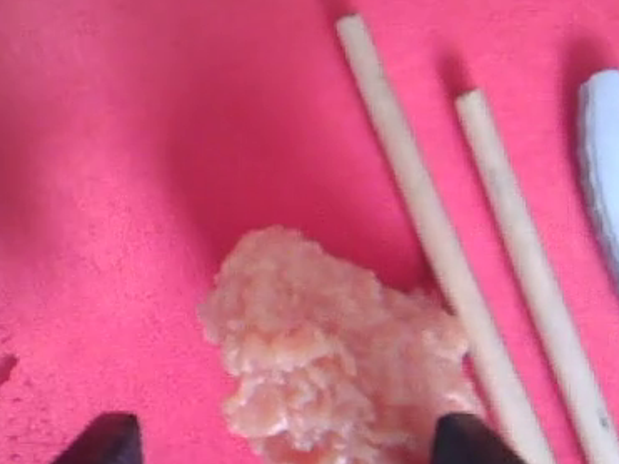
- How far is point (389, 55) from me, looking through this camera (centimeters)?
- 13.8 centimetres
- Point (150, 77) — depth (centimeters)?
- 13.7 centimetres
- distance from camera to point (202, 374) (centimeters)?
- 14.5 centimetres
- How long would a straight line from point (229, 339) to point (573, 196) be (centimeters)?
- 6.4 centimetres
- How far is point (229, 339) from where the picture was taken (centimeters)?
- 12.8 centimetres
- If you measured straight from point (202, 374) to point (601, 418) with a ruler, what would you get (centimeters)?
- 7.1 centimetres
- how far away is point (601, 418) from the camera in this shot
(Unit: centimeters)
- 14.7 centimetres
